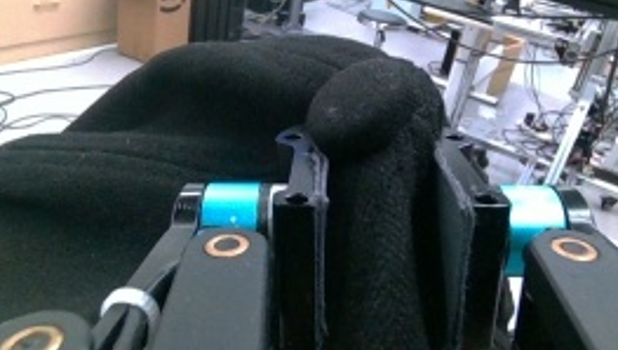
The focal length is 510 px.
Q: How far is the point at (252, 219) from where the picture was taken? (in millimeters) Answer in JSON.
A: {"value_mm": 87}
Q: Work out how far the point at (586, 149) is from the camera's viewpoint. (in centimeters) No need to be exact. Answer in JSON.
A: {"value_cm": 239}
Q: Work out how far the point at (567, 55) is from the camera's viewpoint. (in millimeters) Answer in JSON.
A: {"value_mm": 1631}
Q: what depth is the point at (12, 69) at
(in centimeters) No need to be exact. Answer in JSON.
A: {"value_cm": 254}
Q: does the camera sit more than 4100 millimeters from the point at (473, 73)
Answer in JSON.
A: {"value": false}
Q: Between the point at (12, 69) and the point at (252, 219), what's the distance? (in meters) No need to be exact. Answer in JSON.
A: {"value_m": 2.91}
